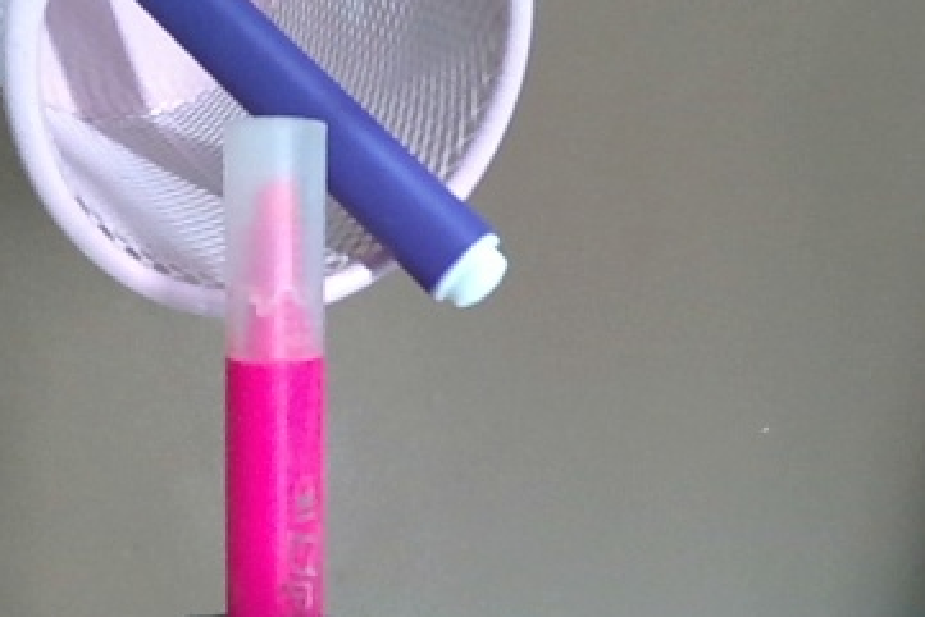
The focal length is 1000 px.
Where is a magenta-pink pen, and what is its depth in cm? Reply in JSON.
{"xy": [272, 152], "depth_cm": 13.6}
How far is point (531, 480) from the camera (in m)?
0.407
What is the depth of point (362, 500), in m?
0.363
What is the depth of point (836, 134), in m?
0.400
